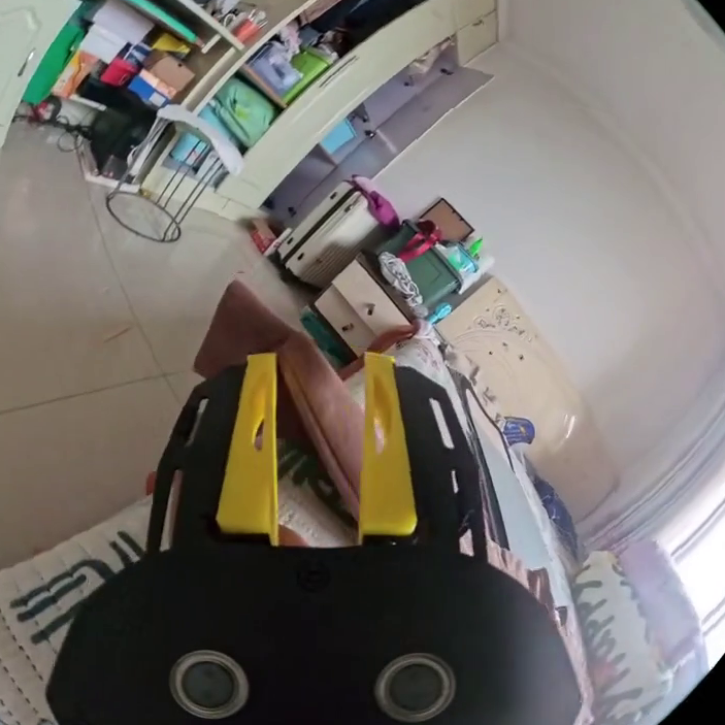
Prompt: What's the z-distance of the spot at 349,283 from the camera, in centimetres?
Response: 215.8cm

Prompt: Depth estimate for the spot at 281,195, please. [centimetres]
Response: 287.0cm

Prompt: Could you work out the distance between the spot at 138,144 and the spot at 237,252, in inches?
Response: 45.5in

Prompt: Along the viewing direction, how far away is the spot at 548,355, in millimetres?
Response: 2597mm

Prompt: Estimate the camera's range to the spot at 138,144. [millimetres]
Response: 1032mm

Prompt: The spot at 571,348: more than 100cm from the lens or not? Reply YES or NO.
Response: YES

